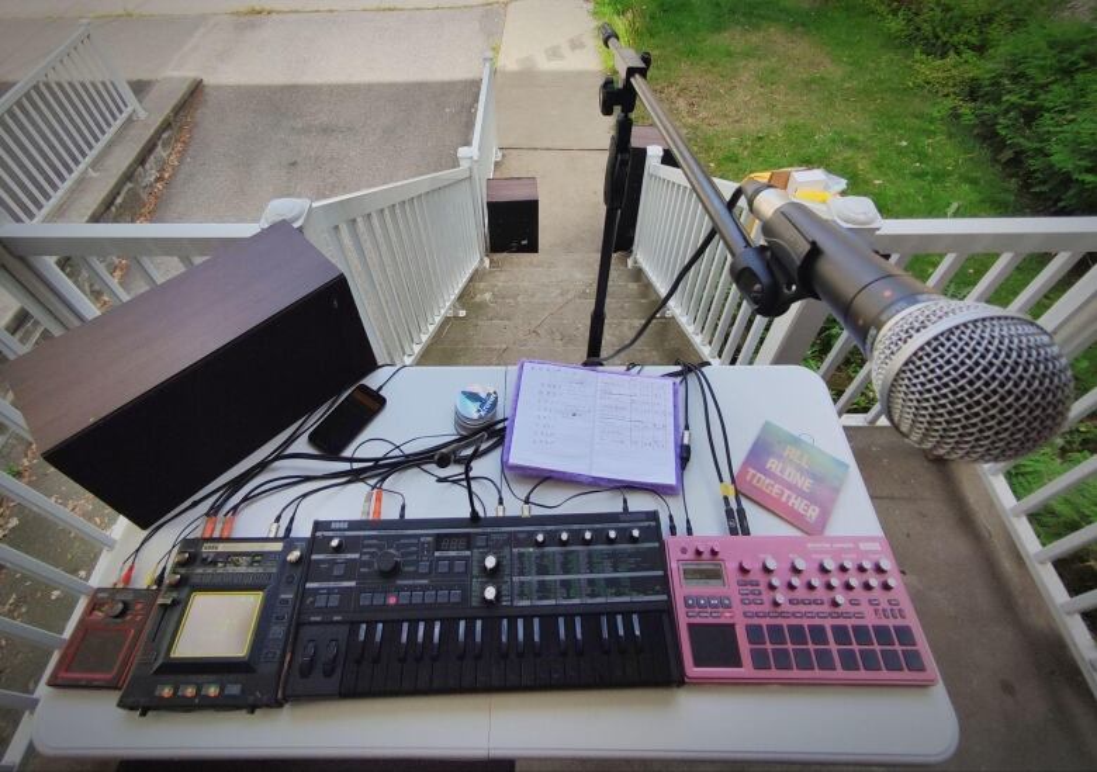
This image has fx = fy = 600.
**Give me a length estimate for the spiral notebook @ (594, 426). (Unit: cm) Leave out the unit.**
28.5

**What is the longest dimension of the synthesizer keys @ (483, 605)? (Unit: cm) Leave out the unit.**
49.4

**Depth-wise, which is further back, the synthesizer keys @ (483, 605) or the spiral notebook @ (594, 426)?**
spiral notebook

